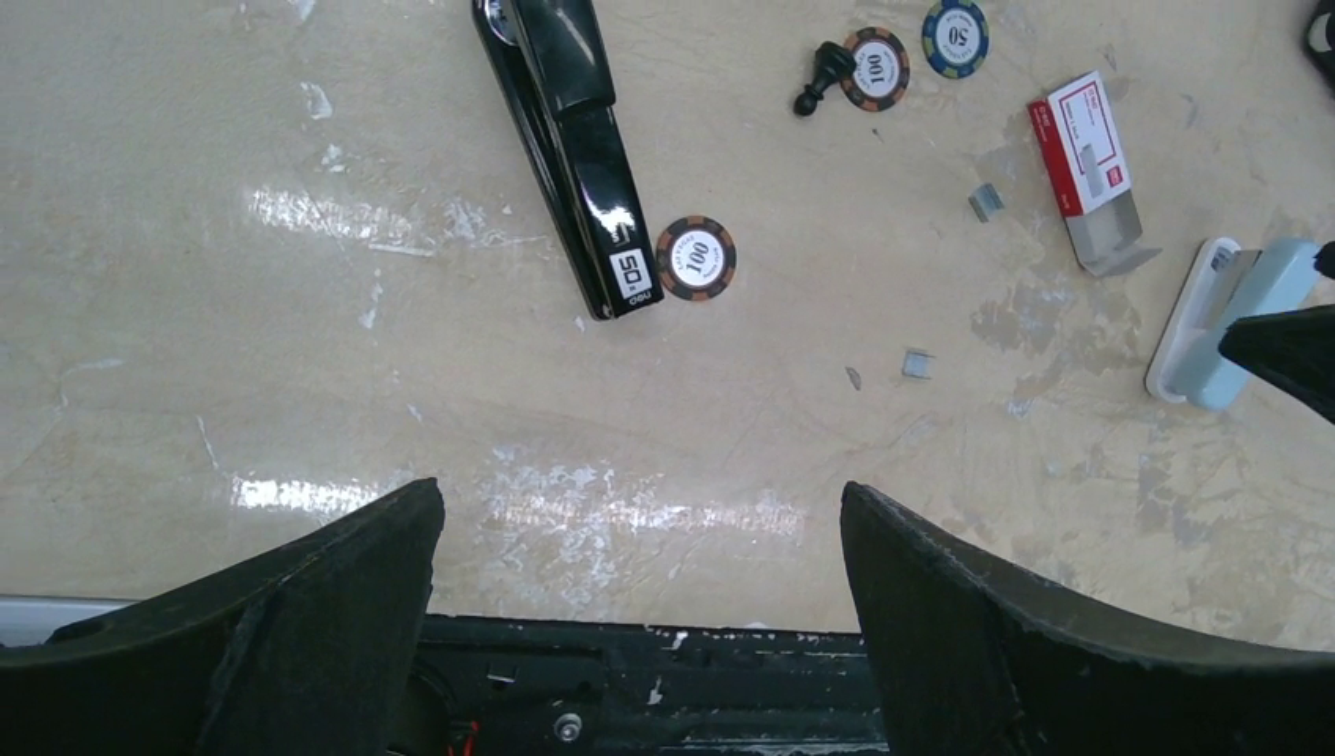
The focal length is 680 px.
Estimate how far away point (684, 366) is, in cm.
32.8
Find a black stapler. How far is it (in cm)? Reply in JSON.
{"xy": [540, 35], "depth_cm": 22.9}
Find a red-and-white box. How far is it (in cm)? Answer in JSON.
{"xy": [1072, 114], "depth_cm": 35.8}
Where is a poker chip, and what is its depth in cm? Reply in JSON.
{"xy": [698, 251], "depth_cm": 32.0}
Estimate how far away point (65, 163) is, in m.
0.247
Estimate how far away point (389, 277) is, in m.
0.285
